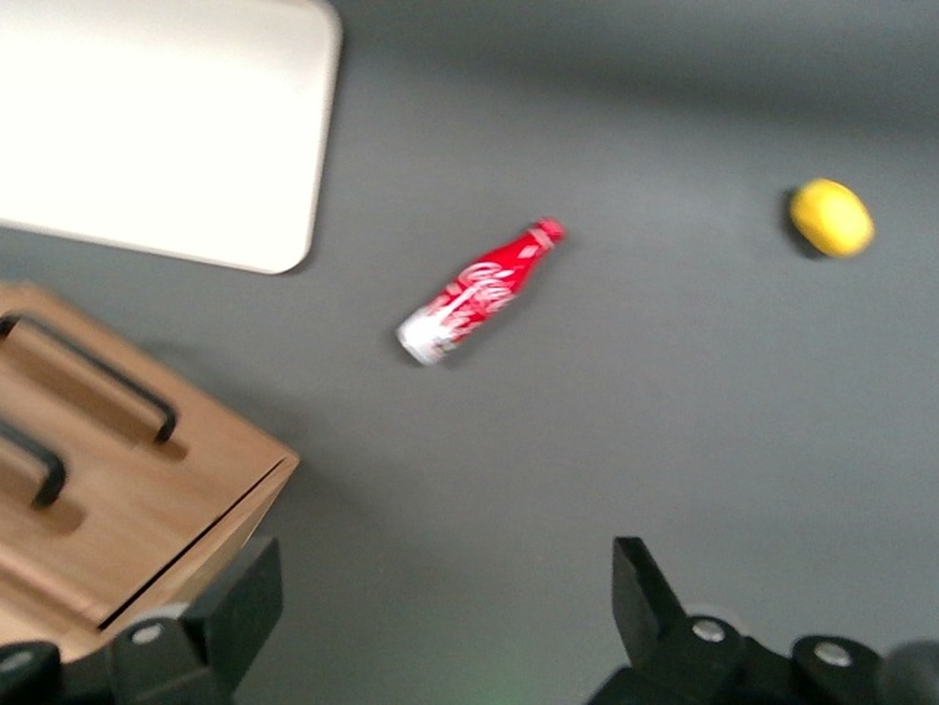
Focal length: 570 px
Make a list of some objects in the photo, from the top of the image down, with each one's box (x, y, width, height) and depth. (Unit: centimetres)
- white tray: [0, 0, 340, 273]; 57.4 cm
- yellow lemon: [789, 179, 85, 78]; 55.4 cm
- red coca-cola bottle: [398, 219, 167, 145]; 56.0 cm
- wooden box: [0, 285, 298, 376]; 41.1 cm

